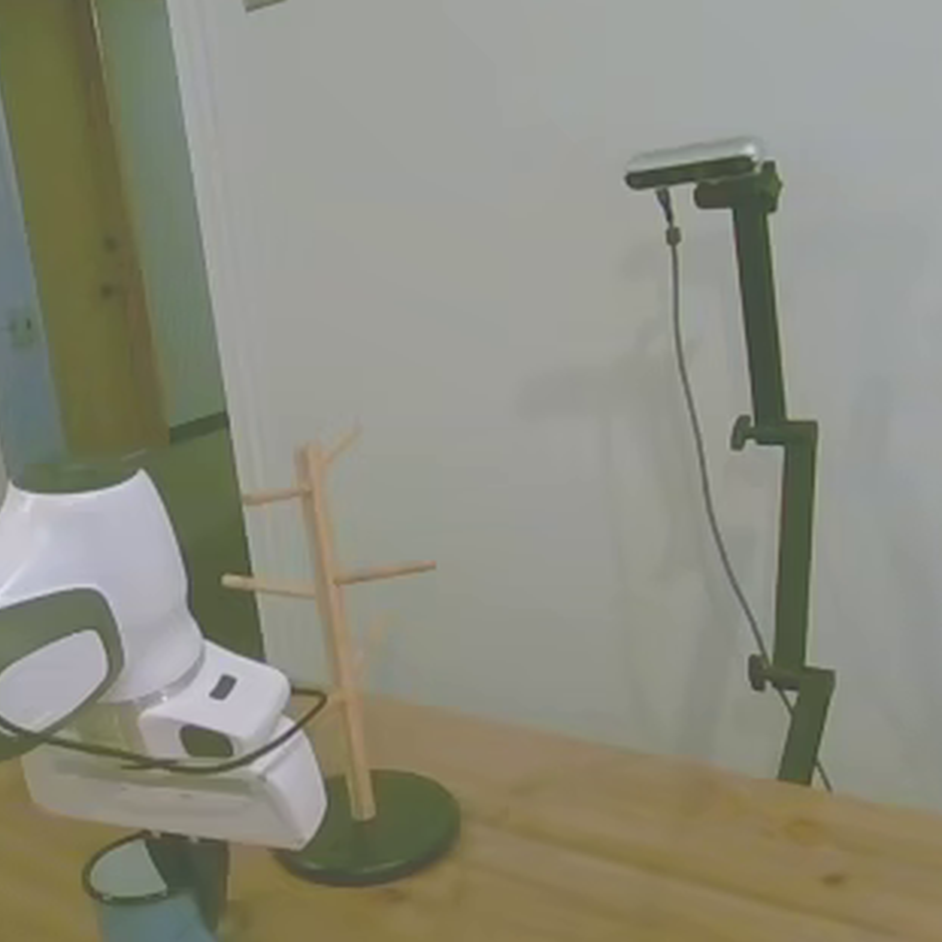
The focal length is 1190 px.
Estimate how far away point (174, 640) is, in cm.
67.8
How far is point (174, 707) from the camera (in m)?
0.681
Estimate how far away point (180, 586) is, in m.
0.674
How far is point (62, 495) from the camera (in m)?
0.623
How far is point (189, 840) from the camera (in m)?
0.762
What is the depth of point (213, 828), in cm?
73.6
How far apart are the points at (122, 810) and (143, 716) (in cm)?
11.2
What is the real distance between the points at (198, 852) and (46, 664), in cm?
22.3
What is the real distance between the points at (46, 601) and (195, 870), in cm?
25.8
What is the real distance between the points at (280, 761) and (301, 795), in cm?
2.7
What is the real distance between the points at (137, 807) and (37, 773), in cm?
7.2
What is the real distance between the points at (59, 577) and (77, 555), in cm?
1.5
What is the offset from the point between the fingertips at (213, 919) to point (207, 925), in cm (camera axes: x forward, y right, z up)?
-1.2, -0.3, 0.0
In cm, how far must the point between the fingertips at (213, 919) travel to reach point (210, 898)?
3.7
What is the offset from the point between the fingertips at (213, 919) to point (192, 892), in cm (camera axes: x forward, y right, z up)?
-2.5, -1.2, 2.7
